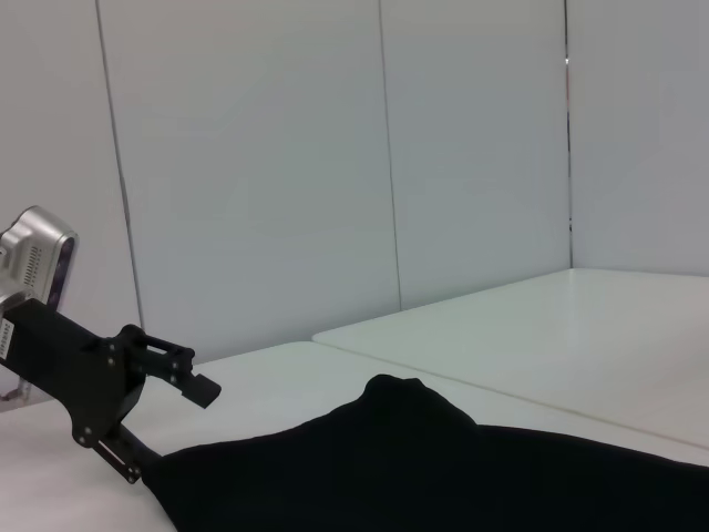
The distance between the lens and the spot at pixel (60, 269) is 20.8 inches.
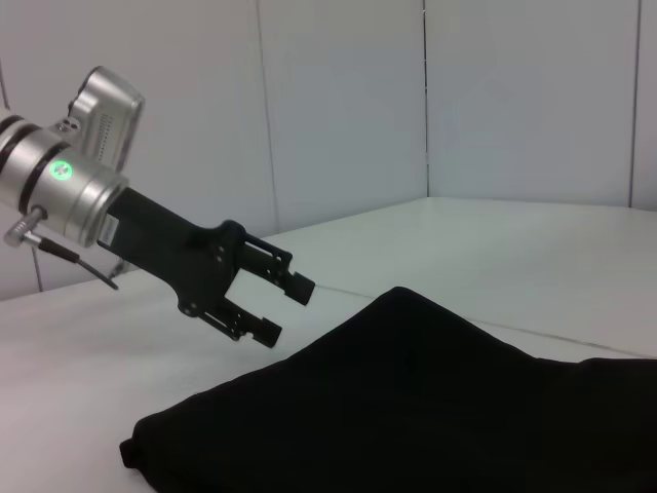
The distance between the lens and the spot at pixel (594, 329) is 20.5 inches.
